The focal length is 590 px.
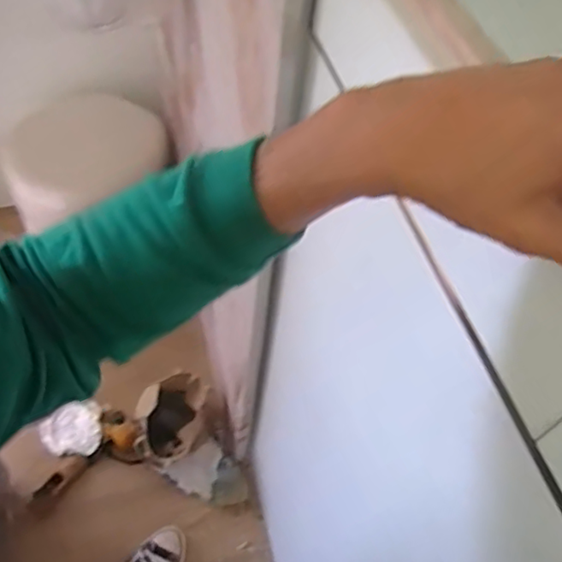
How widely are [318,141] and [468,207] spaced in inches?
3.00

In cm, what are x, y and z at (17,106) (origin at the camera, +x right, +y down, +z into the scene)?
(-74.2, -49.1, 160.8)

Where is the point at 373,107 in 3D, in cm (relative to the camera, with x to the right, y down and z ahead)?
(4.3, -8.2, 28.7)

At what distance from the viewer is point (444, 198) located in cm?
27.5

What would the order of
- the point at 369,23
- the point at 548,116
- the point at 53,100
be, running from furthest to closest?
1. the point at 53,100
2. the point at 369,23
3. the point at 548,116

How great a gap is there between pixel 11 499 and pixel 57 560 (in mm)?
195

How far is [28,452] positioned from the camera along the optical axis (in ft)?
4.702

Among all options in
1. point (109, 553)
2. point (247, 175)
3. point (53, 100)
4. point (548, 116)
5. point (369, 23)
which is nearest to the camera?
point (548, 116)

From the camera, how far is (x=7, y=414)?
0.316 m

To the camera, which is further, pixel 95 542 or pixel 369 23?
pixel 95 542

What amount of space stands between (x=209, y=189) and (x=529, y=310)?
0.187m

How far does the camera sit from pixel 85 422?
1505 mm

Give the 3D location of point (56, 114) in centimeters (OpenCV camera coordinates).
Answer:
(-65.3, -48.3, 166.5)

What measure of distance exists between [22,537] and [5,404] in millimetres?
1237

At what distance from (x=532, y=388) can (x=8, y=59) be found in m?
1.523

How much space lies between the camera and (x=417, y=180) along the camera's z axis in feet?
0.892

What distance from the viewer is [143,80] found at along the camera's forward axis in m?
1.629

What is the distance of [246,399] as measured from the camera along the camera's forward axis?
1.284 m

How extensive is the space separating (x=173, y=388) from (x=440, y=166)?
1304mm

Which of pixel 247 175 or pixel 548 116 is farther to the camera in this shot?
pixel 247 175

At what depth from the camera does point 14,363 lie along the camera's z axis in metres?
0.313

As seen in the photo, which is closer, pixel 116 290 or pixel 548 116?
pixel 548 116

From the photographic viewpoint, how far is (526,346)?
1.135 ft
